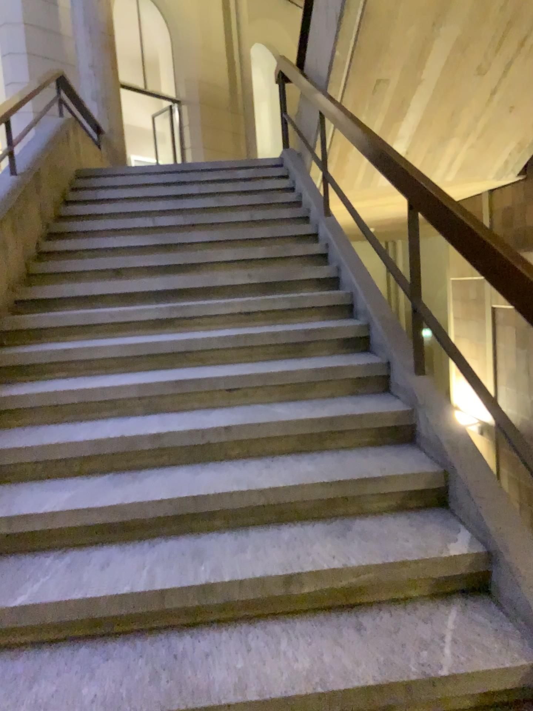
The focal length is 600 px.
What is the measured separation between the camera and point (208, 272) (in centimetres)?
371

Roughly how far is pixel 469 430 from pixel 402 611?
0.65m

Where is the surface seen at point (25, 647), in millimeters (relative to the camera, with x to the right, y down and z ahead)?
(-710, 884, 1760)

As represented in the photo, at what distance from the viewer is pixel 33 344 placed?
3.03 metres

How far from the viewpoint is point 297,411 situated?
8.18 feet

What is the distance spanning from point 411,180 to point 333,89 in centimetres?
266

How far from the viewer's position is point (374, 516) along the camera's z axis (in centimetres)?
211

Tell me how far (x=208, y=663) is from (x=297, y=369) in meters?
1.42

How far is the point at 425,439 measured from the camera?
93.8 inches

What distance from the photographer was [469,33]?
4254 millimetres

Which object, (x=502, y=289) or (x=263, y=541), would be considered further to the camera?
(x=263, y=541)

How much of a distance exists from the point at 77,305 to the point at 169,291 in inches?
20.7

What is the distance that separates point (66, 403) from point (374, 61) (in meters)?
3.40

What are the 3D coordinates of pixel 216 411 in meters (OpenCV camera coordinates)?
(-0.21, 0.27, 2.59)

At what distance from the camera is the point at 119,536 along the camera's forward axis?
6.82ft

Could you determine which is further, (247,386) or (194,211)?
(194,211)

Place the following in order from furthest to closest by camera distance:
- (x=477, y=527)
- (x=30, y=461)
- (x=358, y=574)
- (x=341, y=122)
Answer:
(x=341, y=122), (x=30, y=461), (x=477, y=527), (x=358, y=574)

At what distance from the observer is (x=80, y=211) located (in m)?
4.65

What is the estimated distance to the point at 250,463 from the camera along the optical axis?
2.32 metres

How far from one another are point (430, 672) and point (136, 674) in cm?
77

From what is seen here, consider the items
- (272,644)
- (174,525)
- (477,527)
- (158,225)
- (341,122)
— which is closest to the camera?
(272,644)

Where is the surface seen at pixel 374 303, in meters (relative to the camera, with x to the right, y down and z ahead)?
(0.57, -0.23, 3.07)

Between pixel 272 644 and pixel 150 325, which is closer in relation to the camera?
pixel 272 644
